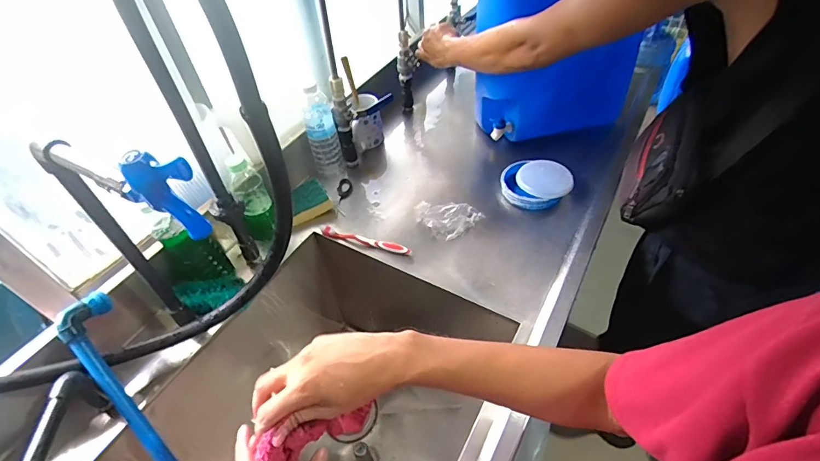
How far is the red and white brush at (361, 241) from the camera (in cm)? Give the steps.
Edge pixels: (321, 229), (411, 253)
Actual span across the view ≈ 17.4 cm
Span in the image = √((411 − 321)² + (253 − 229)²) = 93 px
Focal length ≈ 420 px
Depth = focal length × actual span / span in the image = 420 × 17.4 / 93 = 78.6 cm
